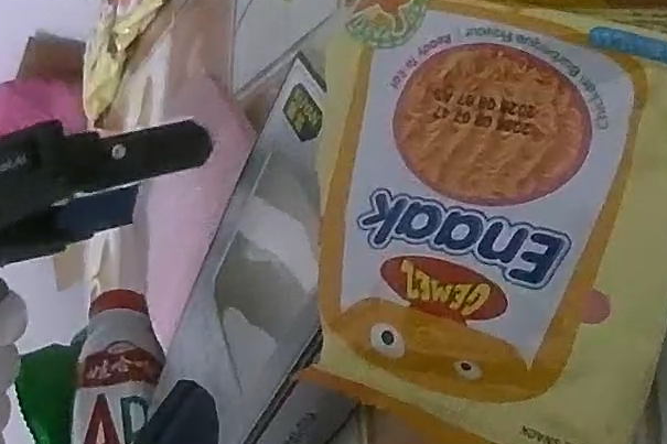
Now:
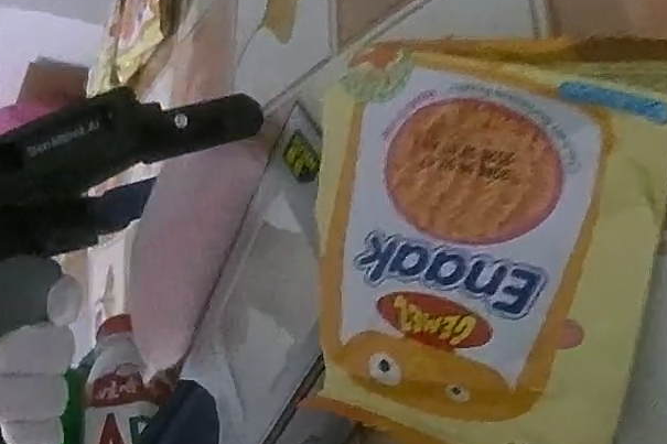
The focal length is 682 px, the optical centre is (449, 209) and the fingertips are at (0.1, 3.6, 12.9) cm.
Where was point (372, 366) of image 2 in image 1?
[374, 337]
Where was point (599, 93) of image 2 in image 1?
[632, 40]
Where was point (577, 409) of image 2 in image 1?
[600, 390]
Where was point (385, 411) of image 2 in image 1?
[386, 387]
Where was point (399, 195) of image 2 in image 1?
[409, 149]
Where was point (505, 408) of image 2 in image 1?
[520, 387]
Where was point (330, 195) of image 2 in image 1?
[332, 150]
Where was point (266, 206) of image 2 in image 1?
[263, 166]
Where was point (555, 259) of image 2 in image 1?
[580, 223]
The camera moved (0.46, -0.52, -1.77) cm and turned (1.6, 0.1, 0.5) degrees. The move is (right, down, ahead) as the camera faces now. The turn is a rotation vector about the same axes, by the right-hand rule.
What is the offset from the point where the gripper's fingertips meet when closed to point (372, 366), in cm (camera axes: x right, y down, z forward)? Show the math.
In image 1: (374, 337)
Lens distortion: too large to triangulate
Depth by eye ≈ 16.5 cm
Right of the camera = (x − centre x) × depth / focal length = (372 − 449) × 16.5 / 682 = -1.9 cm
Down from the camera = (y − centre y) × depth / focal length = (366 − 209) × 16.5 / 682 = 3.8 cm
Offset = (right, down, depth) − fingertips = (-1.9, 3.8, 16.5) − (0.1, 3.6, 12.9) = (-2.0, 0.2, 3.6) cm
Between the fingers? no
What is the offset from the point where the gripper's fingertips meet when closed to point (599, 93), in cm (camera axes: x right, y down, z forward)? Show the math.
In image 1: (632, 40)
Lens distortion: too large to triangulate
Depth by eye ≈ 15.0 cm
Right of the camera = (x − centre x) × depth / focal length = (599 − 449) × 15.0 / 682 = 3.3 cm
Down from the camera = (y − centre y) × depth / focal length = (93 − 209) × 15.0 / 682 = -2.6 cm
Offset = (right, down, depth) − fingertips = (3.3, -2.6, 15.0) − (0.1, 3.6, 12.9) = (3.2, -6.2, 2.1) cm
Between the fingers? no
